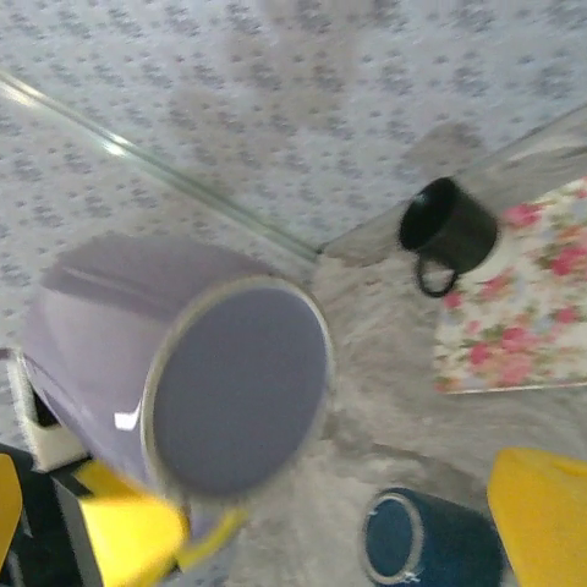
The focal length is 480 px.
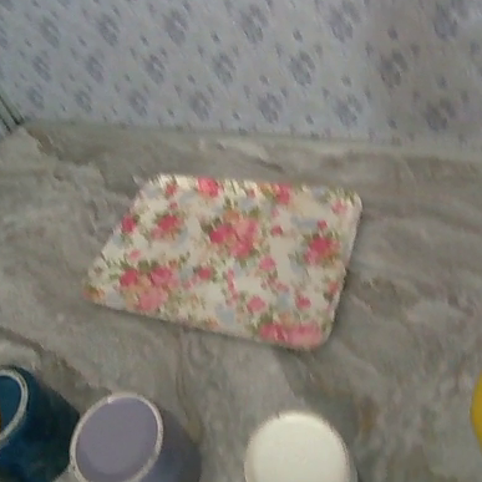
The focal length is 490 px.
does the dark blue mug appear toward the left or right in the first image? right
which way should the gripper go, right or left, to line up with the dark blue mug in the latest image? left
